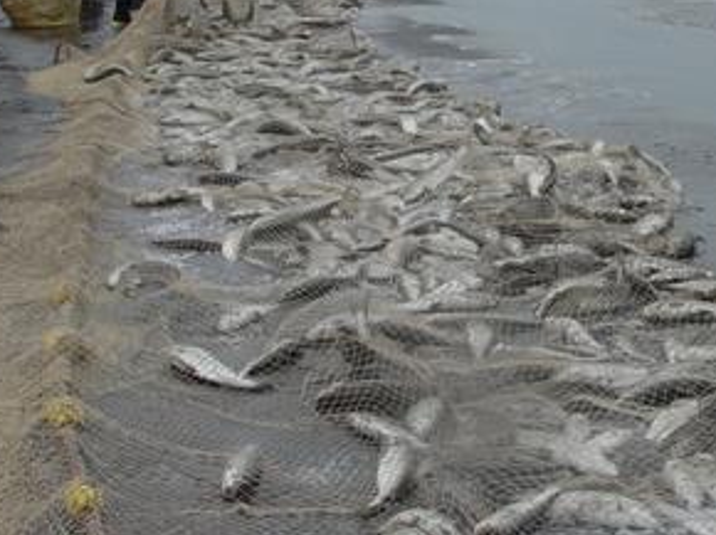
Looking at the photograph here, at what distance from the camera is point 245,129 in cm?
1138

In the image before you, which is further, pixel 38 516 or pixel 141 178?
pixel 141 178

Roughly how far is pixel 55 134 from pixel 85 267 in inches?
161

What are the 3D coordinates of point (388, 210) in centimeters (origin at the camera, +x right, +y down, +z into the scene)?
(21, -38, 920)

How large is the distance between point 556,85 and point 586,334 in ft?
27.7

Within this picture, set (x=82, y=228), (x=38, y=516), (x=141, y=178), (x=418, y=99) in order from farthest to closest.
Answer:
(x=418, y=99) > (x=141, y=178) > (x=82, y=228) > (x=38, y=516)

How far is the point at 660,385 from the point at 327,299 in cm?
192

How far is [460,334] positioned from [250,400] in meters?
1.21

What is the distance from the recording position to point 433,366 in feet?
20.9

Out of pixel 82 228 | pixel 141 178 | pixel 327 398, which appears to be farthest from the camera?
pixel 141 178

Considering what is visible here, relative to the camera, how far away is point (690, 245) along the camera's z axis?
28.8 feet

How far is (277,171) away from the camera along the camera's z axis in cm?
1039

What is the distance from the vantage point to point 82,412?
5699 mm

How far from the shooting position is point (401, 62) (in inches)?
609

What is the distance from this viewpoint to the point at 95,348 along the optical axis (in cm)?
653

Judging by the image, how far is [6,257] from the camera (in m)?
7.94

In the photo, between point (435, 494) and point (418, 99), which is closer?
point (435, 494)

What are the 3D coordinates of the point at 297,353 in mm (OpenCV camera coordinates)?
(-291, 422, 6724)

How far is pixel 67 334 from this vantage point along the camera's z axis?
20.9 feet

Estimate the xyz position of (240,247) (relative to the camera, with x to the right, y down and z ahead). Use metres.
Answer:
(-0.71, -0.12, 8.41)

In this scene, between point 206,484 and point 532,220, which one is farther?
point 532,220

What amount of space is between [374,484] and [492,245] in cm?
315

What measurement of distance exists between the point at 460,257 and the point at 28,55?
28.5 ft
